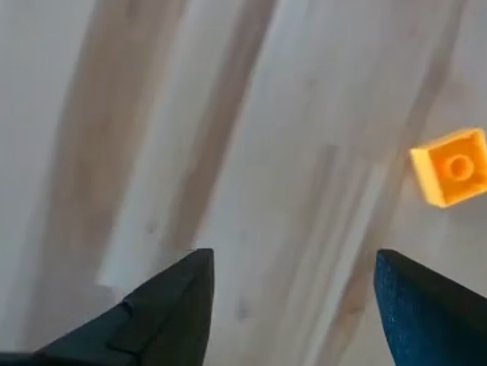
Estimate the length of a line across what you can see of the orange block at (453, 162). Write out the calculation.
True size ≈ 3.5 cm
Opposite edges: (444, 136), (466, 198)
Size in the image = √((466 − 444)² + (198 − 136)²) = 66 px
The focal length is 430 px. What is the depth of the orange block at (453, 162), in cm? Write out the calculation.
Distance = focal length × true size ÷ size in the image = 430 × 3.5 ÷ 66 = 22.8 cm
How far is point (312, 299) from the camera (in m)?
0.25
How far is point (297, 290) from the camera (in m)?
0.24
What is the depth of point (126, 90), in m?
0.23
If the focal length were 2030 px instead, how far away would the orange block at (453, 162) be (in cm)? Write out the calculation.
Distance = focal length × true size ÷ size in the image = 2030 × 3.5 ÷ 66 = 107.7 cm
